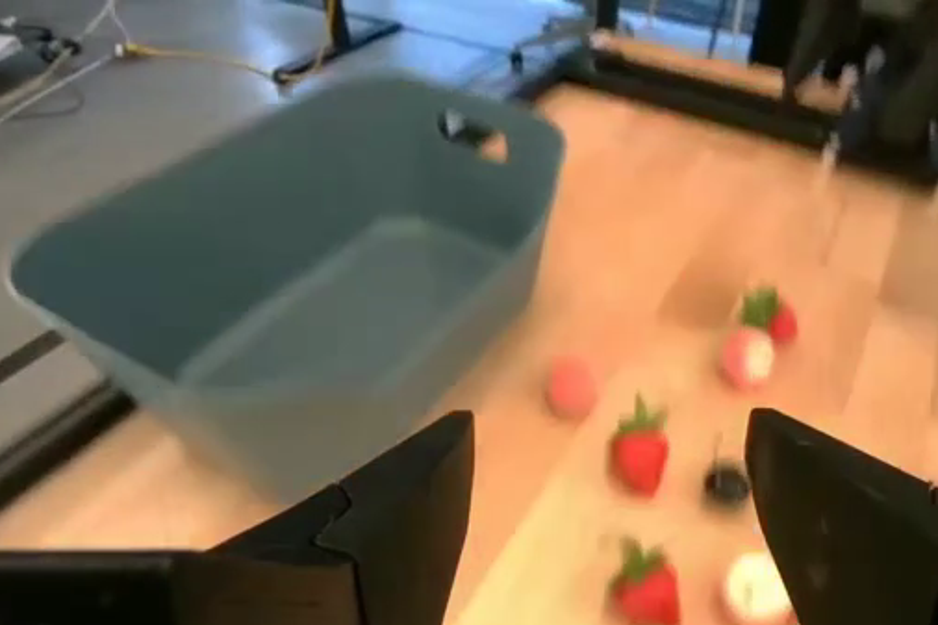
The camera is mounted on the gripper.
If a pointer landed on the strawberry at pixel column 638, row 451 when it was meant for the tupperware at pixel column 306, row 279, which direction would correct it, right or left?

left

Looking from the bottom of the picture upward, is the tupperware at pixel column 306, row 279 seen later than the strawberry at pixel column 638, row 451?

yes

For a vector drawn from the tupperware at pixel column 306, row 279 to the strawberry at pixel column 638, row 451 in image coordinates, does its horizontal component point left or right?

right

